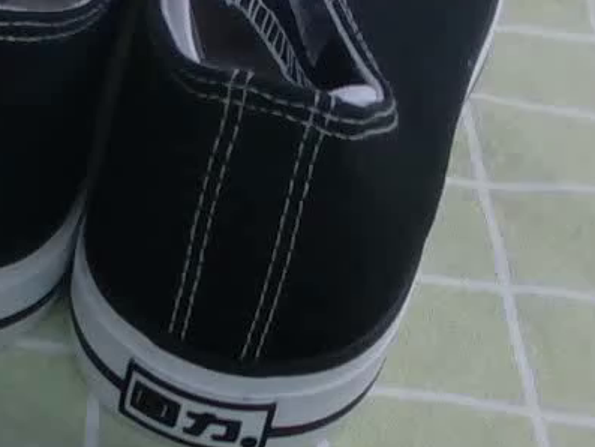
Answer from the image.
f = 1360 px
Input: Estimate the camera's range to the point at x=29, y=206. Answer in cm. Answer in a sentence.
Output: From the viewpoint of this photo, the point at x=29, y=206 is 26 centimeters away.
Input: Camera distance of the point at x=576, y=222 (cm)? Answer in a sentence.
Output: The point at x=576, y=222 lies at roughly 37 centimeters from the camera.
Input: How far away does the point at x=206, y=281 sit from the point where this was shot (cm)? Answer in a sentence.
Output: The range from the camera to the point at x=206, y=281 is 25 centimeters.
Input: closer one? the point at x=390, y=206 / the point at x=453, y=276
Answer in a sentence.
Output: Looking at the point at x=390, y=206 and the point at x=453, y=276, the camera sits closer to the point at x=390, y=206.
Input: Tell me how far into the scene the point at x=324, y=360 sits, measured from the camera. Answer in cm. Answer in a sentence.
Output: The distance between the lens and the point at x=324, y=360 is 26 centimeters.
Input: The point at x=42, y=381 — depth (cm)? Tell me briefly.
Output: The point at x=42, y=381 sits 28 centimeters from the camera.
